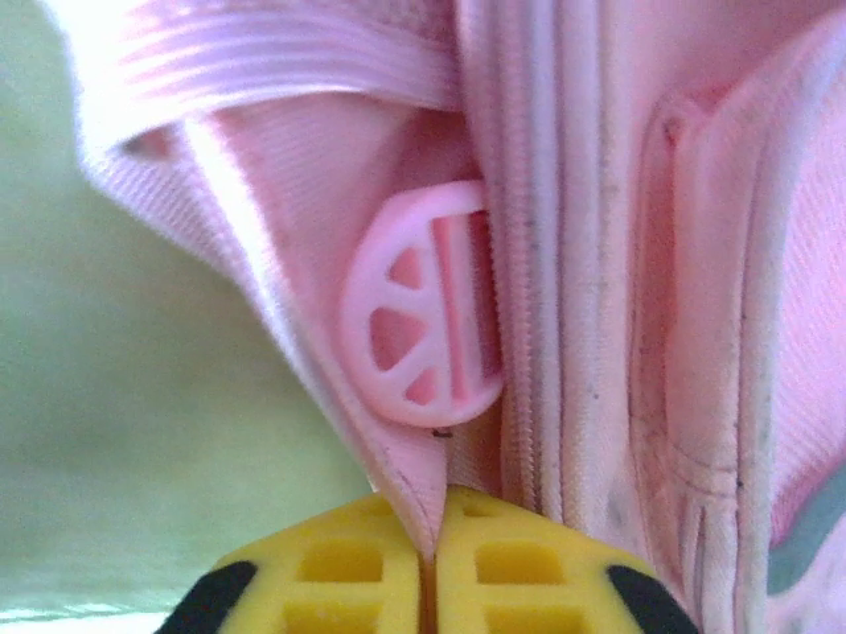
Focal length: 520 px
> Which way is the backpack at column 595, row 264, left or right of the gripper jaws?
Right
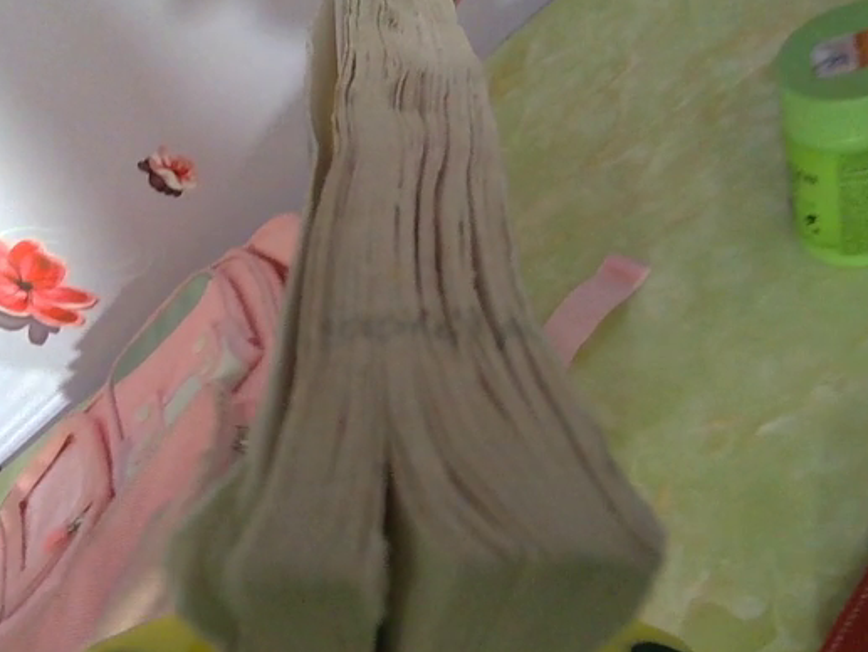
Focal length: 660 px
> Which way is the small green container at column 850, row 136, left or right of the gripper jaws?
Right
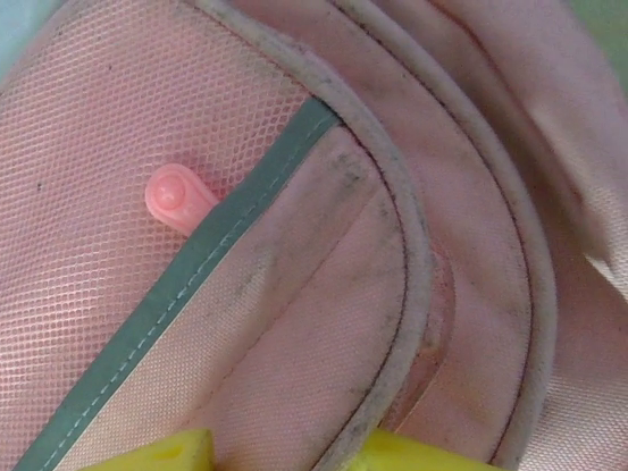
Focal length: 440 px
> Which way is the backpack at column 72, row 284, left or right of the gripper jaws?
Left
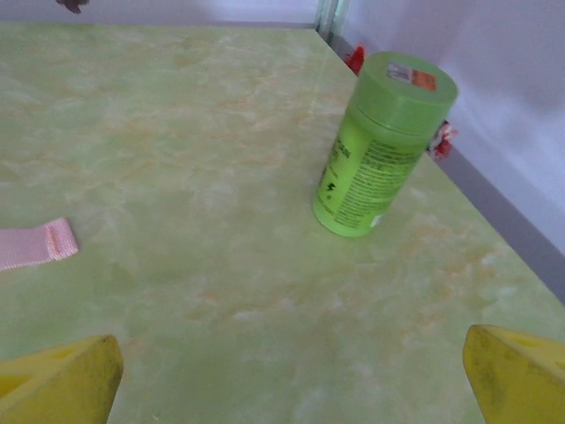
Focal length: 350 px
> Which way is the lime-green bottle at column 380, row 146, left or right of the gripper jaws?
Right
